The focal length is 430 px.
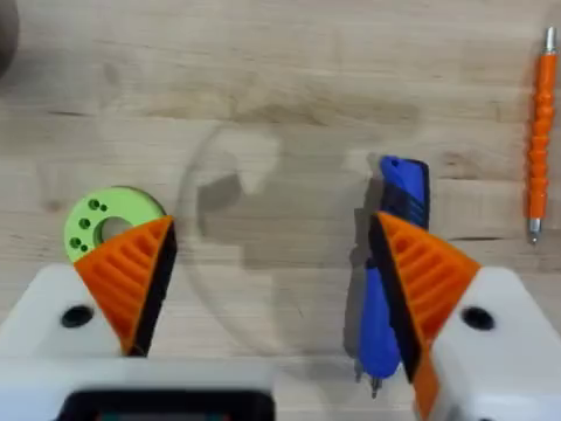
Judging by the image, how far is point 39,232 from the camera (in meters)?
0.386

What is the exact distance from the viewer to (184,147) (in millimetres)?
392

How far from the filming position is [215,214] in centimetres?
40.1

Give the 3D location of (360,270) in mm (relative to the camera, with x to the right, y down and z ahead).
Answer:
(78, 59, 422)

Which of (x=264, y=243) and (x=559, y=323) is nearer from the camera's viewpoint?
(x=264, y=243)

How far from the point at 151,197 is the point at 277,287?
0.147m

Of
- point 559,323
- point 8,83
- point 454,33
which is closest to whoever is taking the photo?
point 8,83

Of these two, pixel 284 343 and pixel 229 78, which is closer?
pixel 229 78

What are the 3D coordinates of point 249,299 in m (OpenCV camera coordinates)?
(-0.030, 0.086, 0.413)

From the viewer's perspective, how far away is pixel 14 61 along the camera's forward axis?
0.368 m

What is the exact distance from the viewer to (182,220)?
1.308 ft

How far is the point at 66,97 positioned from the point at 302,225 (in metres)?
0.245

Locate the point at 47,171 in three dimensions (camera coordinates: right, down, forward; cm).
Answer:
(-21.2, -3.6, 38.1)

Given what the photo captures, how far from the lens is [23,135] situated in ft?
1.232

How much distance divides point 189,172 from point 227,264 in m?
0.094

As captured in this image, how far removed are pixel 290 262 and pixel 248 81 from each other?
175 millimetres

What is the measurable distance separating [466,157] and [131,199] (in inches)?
12.56

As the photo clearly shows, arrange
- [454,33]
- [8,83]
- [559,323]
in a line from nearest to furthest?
[8,83] < [454,33] < [559,323]

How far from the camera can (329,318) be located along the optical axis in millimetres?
424

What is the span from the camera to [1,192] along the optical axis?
0.379 m

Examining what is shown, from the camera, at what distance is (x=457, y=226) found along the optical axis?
0.428 meters

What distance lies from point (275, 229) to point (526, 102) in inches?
10.79
